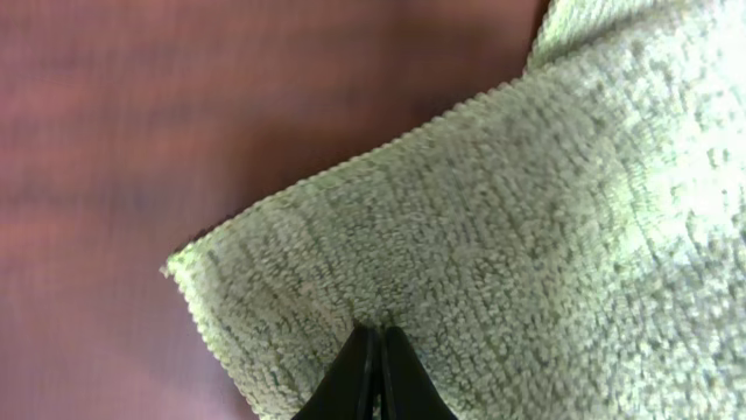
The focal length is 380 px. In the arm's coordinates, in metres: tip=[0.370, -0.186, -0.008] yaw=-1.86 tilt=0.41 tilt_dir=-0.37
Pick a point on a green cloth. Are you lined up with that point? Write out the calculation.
Green cloth: at (529, 233)
Going straight down, the gripper lands at: (371, 344)
Gap right in the image ≈ 0.036 m
Gap up in the image ≈ 0.030 m
Image right, in the arm's axes = (cos(yaw), sin(yaw)) = (cos(-1.86), sin(-1.86)) = (-0.285, -0.958)
Image up, in the arm's axes = (-sin(yaw), cos(yaw)) = (0.958, -0.285)
Move = gap right × image right + gap up × image up = 0.036 × (-0.285, -0.958) + 0.030 × (0.958, -0.285) = (0.018, -0.043) m
New position = tip + move = (0.370, -0.186) + (0.018, -0.043) = (0.388, -0.229) m
Distance to move = √(0.018² + (-0.043)²) = 0.047 m
Lined up (within 0.02 m)? 0.047 ≥ 0.02, so no
